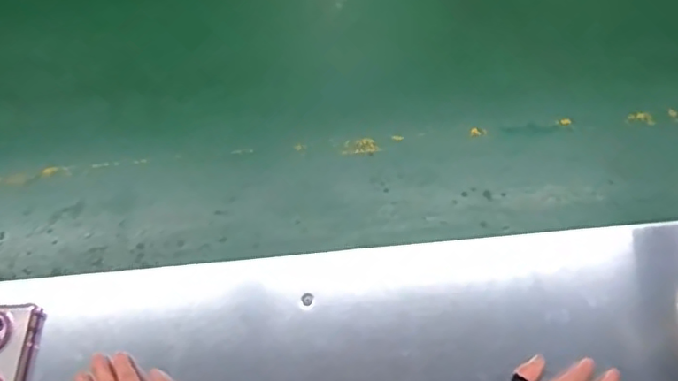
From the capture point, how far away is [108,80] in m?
0.845

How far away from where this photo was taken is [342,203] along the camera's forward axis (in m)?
0.732

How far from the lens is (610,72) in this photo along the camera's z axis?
2.519 feet

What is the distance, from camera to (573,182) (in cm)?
70.3

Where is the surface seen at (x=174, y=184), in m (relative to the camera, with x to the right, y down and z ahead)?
(-0.219, -0.009, 0.760)

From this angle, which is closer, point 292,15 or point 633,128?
point 633,128

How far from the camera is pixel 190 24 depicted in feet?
2.856

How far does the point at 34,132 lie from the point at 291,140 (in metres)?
0.370

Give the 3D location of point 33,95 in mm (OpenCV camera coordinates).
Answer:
(-447, -142, 841)

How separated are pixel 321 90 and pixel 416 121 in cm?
14.5

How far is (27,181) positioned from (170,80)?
0.778ft

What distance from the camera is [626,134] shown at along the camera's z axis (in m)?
0.729

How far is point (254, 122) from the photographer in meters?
0.788

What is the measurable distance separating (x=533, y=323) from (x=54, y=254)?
1.975 feet

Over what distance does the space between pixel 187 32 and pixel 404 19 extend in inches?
13.23

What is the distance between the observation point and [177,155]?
0.776 metres

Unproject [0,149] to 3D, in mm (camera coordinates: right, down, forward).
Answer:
(-472, -58, 806)

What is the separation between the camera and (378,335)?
0.622 meters

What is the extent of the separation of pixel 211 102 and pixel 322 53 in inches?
7.05
